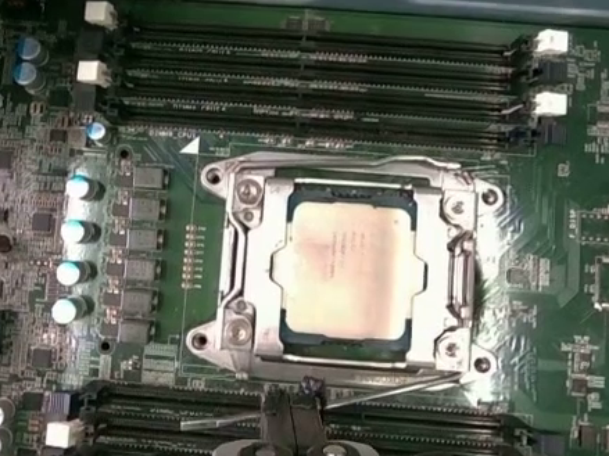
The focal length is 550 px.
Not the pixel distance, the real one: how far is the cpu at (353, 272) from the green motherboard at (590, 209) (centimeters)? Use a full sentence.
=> The direct distance between the cpu at (353, 272) and the green motherboard at (590, 209) works out to 8.6cm.
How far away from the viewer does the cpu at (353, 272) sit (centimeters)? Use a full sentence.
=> Looking through the camera, the cpu at (353, 272) is about 18.3cm away.
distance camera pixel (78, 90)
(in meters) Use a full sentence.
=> Measured from the camera, pixel (78, 90) is 0.174m away.
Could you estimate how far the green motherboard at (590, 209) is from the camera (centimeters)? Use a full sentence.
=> The green motherboard at (590, 209) has a depth from the camera of 19.8cm.
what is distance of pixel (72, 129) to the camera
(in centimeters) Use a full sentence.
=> From where the picture was taken, pixel (72, 129) is about 18.5cm away.
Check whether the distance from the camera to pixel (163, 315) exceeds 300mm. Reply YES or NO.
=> NO
